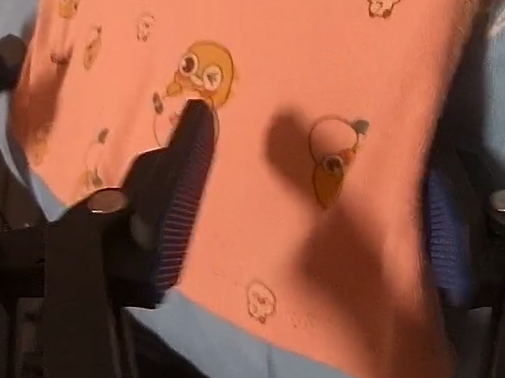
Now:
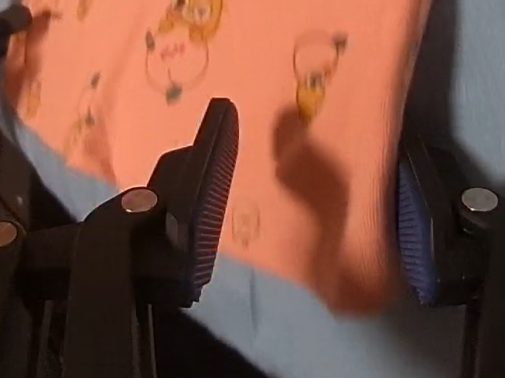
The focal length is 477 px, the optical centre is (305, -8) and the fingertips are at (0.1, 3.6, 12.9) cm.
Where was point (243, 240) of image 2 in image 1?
[259, 316]
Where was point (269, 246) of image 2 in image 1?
[290, 325]
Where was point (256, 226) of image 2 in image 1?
[274, 303]
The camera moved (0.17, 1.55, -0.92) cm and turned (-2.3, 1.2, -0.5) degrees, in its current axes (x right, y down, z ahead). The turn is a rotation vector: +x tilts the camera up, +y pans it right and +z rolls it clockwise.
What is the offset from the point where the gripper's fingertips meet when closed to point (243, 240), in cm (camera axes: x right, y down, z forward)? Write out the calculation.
Same point in image 1: (259, 316)
Lens distortion: too large to triangulate
Depth by eye ≈ 11.9 cm
Right of the camera ≈ -1.7 cm
Down from the camera ≈ 6.9 cm
Offset = (right, down, depth) - fingertips = (-1.7, 6.9, 11.9) - (0.1, 3.6, 12.9) = (-1.8, 3.3, -1.0) cm
Between the fingers? no
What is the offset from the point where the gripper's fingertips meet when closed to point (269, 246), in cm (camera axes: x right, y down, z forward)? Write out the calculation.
Same point in image 1: (290, 325)
Lens distortion: too large to triangulate
Depth by eye ≈ 11.3 cm
Right of the camera ≈ -0.9 cm
Down from the camera ≈ 6.7 cm
Offset = (right, down, depth) - fingertips = (-0.9, 6.7, 11.3) - (0.1, 3.6, 12.9) = (-1.0, 3.1, -1.6) cm
Between the fingers? no
